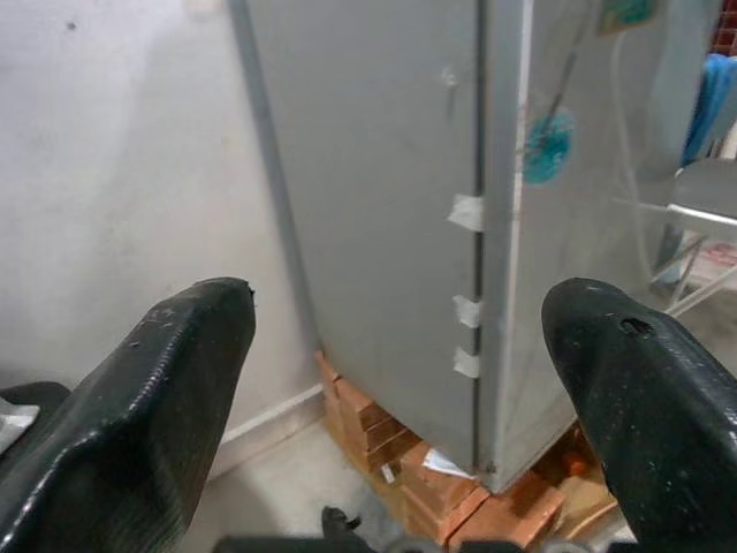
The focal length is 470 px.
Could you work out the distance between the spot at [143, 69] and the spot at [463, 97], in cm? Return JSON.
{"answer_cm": 49}

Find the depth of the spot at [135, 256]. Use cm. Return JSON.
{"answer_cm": 74}

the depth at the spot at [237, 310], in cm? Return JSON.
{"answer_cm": 9}

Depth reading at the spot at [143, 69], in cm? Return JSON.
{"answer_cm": 66}

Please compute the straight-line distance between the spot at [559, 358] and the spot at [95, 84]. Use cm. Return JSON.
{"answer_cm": 73}

